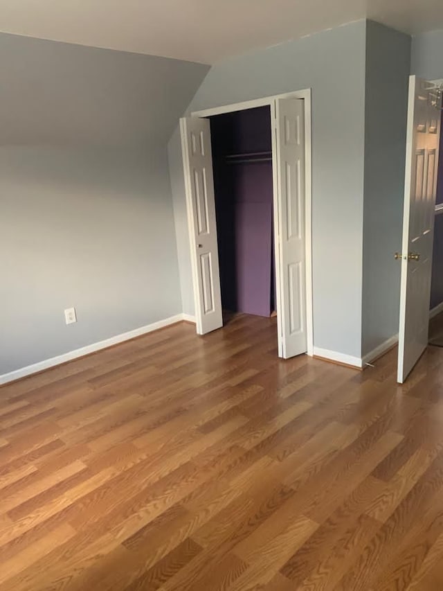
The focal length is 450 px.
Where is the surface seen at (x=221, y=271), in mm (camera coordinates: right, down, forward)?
(4, -268, 5035)

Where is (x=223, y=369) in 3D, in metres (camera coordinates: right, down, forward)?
(0.02, 0.57, 3.52)

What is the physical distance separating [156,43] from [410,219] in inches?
78.2

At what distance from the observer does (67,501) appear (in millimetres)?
2186

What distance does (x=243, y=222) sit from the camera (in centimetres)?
471

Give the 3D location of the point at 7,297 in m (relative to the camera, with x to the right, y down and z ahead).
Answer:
(-1.61, 0.02, 3.43)

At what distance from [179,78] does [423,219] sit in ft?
7.03

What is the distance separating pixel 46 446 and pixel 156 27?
2.53 meters

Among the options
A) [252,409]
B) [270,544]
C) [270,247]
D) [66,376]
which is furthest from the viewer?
[270,247]

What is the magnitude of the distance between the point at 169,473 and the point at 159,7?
239 centimetres

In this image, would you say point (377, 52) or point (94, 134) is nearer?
point (377, 52)

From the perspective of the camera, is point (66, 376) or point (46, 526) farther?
point (66, 376)

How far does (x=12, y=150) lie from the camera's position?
3.31m

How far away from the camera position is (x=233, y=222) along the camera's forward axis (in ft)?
15.7

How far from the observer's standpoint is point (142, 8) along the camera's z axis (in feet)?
7.66

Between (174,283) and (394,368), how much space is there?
2.27 metres

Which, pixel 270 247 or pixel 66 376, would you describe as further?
pixel 270 247

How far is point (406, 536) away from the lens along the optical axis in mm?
1863

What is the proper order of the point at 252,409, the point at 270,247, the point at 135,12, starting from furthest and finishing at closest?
1. the point at 270,247
2. the point at 252,409
3. the point at 135,12

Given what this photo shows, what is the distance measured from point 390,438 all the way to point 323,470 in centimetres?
48

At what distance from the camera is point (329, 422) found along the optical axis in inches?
106

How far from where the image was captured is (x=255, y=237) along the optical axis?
464cm

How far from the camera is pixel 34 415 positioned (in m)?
3.01
